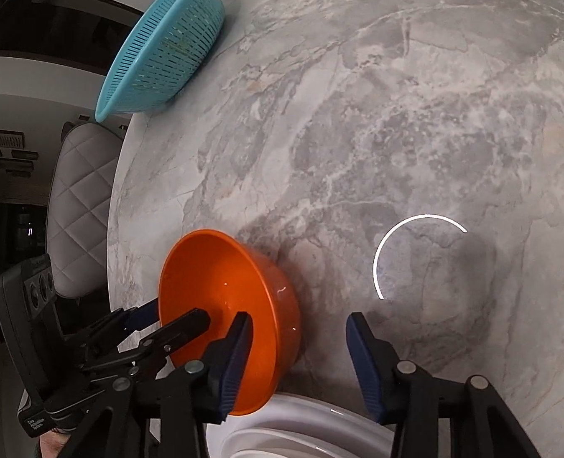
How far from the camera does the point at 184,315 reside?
15.8cm

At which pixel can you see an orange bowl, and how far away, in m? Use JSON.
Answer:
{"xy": [229, 290], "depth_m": 0.182}

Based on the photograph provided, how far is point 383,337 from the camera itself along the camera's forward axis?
0.123 m

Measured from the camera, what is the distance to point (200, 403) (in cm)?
6.3

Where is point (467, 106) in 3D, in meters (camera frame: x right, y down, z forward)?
(0.102, -0.073, 0.104)

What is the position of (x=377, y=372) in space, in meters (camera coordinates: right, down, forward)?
(0.031, 0.047, 0.070)

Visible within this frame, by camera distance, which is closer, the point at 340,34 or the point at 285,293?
the point at 285,293

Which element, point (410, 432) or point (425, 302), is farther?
point (425, 302)

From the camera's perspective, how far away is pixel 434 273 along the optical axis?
112mm

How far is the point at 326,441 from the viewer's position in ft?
0.364

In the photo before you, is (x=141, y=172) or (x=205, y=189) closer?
(x=205, y=189)

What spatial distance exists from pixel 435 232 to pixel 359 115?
0.084 meters

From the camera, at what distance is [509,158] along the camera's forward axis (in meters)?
0.090

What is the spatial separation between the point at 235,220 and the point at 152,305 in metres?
0.108

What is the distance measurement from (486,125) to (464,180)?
3.7 cm

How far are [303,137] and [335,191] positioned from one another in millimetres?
47

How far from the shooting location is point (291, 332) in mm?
122

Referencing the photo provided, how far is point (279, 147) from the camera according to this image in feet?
0.581

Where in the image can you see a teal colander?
[162,47]
